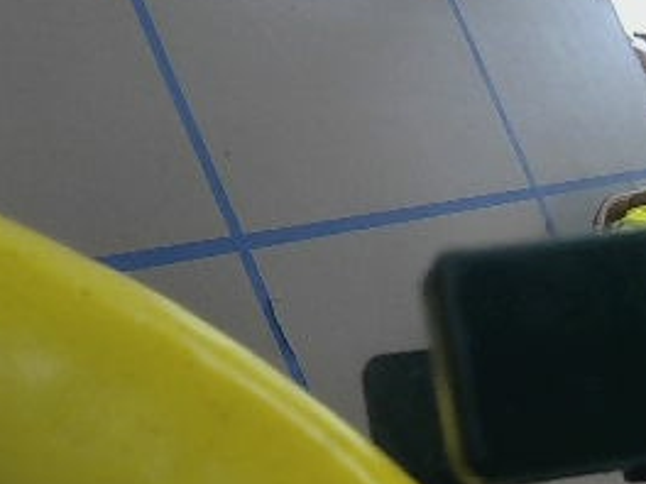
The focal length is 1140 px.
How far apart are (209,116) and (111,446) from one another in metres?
0.594

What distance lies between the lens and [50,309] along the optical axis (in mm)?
133

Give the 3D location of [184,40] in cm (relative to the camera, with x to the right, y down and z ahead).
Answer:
(-8.4, -12.4, 72.7)

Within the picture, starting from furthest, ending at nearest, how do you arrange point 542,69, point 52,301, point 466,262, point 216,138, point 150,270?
point 542,69
point 216,138
point 150,270
point 52,301
point 466,262

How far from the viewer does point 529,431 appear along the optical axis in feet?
0.326

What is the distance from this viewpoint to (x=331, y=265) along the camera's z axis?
739 mm

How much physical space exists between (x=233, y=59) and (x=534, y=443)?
2.210 ft

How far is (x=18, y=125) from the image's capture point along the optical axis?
23.47 inches

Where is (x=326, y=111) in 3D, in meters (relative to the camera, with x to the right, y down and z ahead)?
(0.003, -0.091, 0.809)

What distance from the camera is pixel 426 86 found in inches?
36.75

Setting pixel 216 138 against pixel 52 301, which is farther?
pixel 216 138

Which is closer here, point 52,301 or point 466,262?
point 466,262

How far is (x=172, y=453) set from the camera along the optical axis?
0.416ft

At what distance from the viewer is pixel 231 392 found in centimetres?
13.3

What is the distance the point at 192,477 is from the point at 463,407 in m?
0.039

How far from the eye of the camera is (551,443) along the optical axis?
99 millimetres

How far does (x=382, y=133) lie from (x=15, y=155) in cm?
33.3

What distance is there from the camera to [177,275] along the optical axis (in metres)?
0.633

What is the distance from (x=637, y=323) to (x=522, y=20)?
106.8cm

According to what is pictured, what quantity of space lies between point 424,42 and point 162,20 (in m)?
0.305

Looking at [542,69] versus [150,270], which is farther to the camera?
[542,69]

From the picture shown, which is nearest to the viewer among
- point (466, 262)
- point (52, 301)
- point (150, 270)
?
point (466, 262)

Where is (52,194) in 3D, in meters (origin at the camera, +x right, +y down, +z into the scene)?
(-0.136, -0.023, 0.592)
